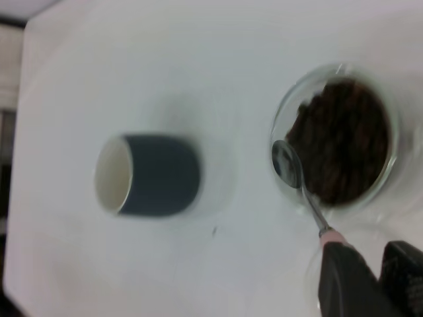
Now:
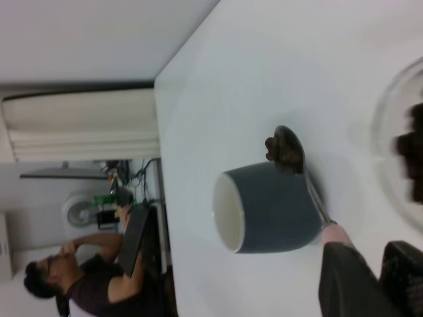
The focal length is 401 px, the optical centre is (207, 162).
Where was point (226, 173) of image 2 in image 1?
[122, 137]
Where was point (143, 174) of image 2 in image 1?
out of view
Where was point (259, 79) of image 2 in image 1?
[158, 57]
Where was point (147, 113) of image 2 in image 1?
[9, 55]
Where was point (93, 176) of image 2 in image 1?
out of view
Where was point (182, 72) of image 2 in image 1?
[67, 24]
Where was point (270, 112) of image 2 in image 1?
[164, 90]
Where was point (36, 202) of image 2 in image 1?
out of view
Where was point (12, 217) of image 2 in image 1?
out of view
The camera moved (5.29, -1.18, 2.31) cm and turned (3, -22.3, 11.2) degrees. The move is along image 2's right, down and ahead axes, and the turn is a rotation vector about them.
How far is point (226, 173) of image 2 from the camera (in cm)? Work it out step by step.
Match in image 1: (122, 137)
Lens distortion: small
Without the rotation = (122, 137) rotated by (-3, 22.3, -11.2) degrees = (278, 160)
Parallax in x = 278 - 226 = 52 px
Pixels from centre = 278 - 207 = 71 px
Depth = (focal length · move right - pixels from centre · move ahead) / parallax = (401 · 5.29 - 71 · 2.31) / 52 = (2121.29 - 164.01) / 52 = 1957.28 / 52 = 37.6 cm
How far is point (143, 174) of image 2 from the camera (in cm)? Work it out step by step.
Match in image 1: out of view, so can't triangulate
Depth ≈ 160.2 cm
